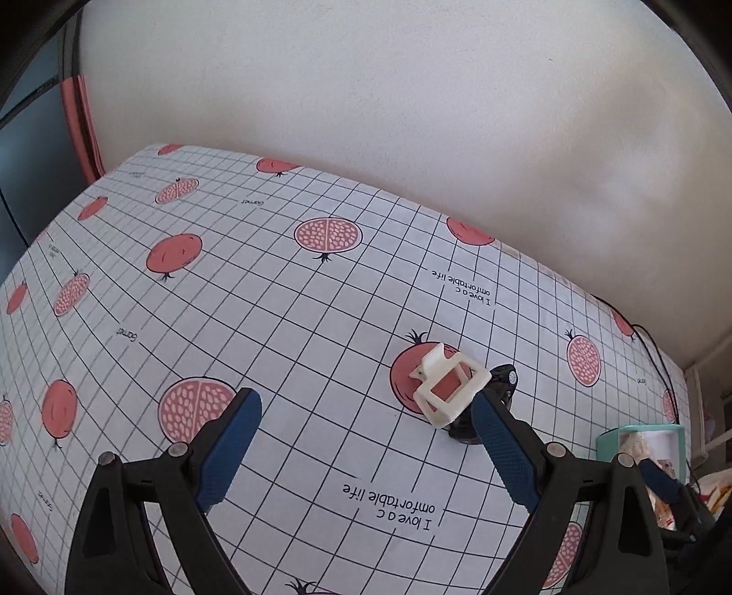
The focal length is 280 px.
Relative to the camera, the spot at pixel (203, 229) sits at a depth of 25.8 centimetres.
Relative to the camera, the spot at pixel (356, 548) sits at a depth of 13.3 centimetres.
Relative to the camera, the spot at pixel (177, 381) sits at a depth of 17.3 centimetres.
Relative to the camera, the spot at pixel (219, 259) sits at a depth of 23.8 centimetres.
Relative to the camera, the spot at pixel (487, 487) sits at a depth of 16.4 centimetres.
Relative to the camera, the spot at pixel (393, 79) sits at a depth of 26.4 centimetres.
